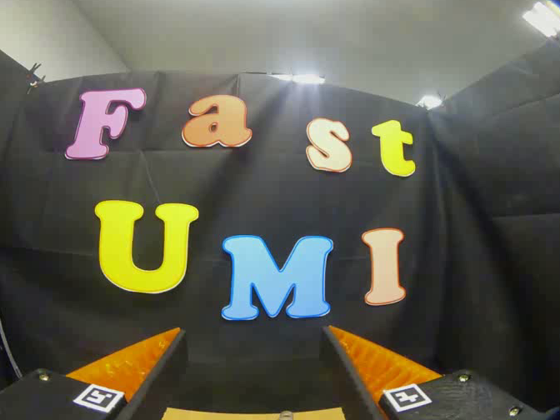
The z-distance from the camera to the spot at [259, 52] is 204.0 cm.
The z-distance from the camera to the spot at [451, 191] is 91.2 cm.
The z-distance from the camera to the spot at [339, 194] is 89.2 cm.
The z-distance from the camera to the spot at [288, 171] is 86.9 cm.
The z-distance from the camera to the spot at [212, 41] is 189.8 cm.
